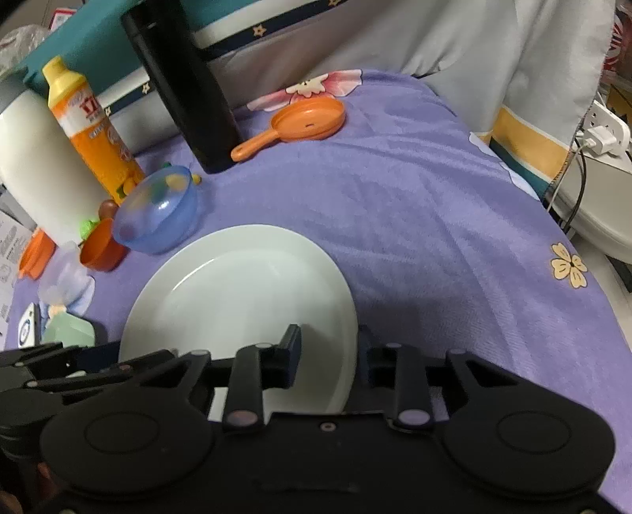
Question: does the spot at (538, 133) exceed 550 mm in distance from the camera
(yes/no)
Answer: no

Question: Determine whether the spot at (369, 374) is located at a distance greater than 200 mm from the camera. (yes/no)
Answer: no

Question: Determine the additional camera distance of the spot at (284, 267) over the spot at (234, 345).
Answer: roughly 33 mm

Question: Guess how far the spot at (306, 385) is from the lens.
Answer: roughly 146 mm

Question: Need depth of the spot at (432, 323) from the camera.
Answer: roughly 170 mm

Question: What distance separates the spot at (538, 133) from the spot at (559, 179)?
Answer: roughly 64 mm

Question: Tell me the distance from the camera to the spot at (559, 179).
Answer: roughly 260 mm

